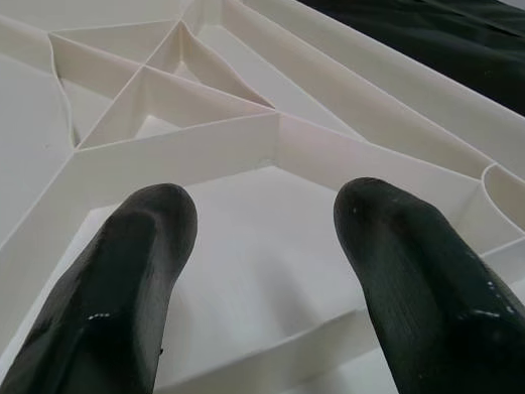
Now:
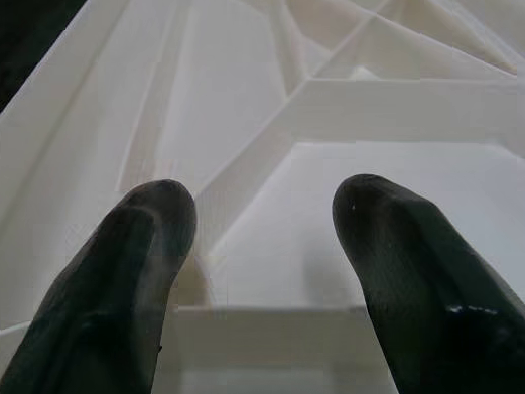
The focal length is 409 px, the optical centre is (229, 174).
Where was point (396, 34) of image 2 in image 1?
[170, 81]
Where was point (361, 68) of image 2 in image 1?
[149, 116]
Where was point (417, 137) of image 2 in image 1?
[205, 177]
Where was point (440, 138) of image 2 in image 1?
[225, 173]
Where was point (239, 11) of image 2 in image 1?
[15, 75]
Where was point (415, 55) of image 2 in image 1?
[191, 98]
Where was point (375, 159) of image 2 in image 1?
hidden
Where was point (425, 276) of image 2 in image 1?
on the gripper
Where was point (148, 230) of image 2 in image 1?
on the gripper
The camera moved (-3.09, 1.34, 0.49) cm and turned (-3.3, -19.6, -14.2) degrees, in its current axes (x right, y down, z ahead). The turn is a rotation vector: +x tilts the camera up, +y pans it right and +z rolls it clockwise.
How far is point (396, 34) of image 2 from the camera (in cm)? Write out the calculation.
Same point in image 1: (170, 81)
Lens distortion: small
Corrected for the turn = (170, 81) rotated by (3.3, 19.6, 14.2) degrees = (339, 59)
Disparity in x = 339 - 396 = -57 px
Pixels from centre = 339 - 229 = 110 px
Depth = (focal length * move right - pixels from centre * move ahead) / disparity = (409 * (-3.09) - 110 * 0.49) / (-57) = (-1263.81 - 53.9) / (-57) = -1317.71 / (-57) = 23.1 cm
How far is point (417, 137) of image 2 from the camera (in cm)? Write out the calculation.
Same point in image 1: (205, 177)
Lens distortion: small
Corrected for the turn = (205, 177) rotated by (3.3, 19.6, 14.2) degrees = (350, 165)
Disparity in x = 350 - 417 = -67 px
Pixels from centre = 350 - 229 = 121 px
Depth = (focal length * move right - pixels from centre * move ahead) / disparity = (409 * (-3.09) - 121 * 0.49) / (-67) = (-1263.81 - 59.29) / (-67) = -1323.1 / (-67) = 19.7 cm
